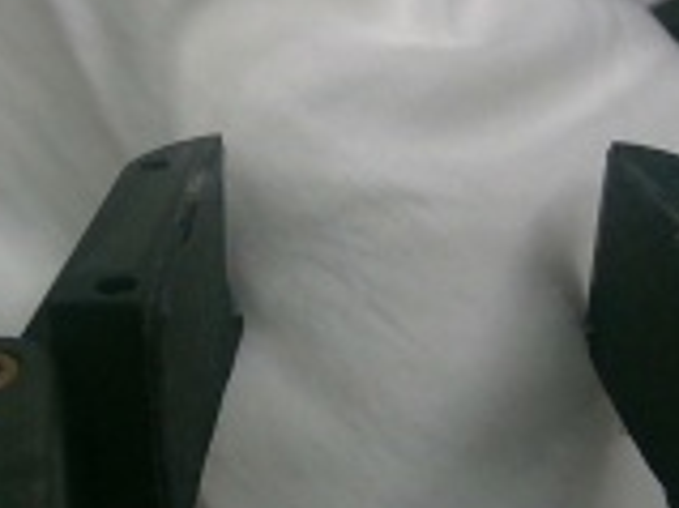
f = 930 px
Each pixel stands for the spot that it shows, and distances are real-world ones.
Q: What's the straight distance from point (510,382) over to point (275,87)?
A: The real-world distance between point (510,382) and point (275,87) is approximately 0.045 m.
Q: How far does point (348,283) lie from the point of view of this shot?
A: The camera is separated from point (348,283) by 0.106 m.
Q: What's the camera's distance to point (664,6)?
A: In this image, the depth of point (664,6) is roughly 0.173 m.
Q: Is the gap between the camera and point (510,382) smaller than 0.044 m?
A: No.
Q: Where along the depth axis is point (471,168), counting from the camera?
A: From the viewpoint of this photo, point (471,168) is 0.112 m away.
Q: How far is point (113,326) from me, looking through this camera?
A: In this image, the depth of point (113,326) is roughly 0.074 m.
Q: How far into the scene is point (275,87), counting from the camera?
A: In camera coordinates, point (275,87) has a depth of 0.113 m.
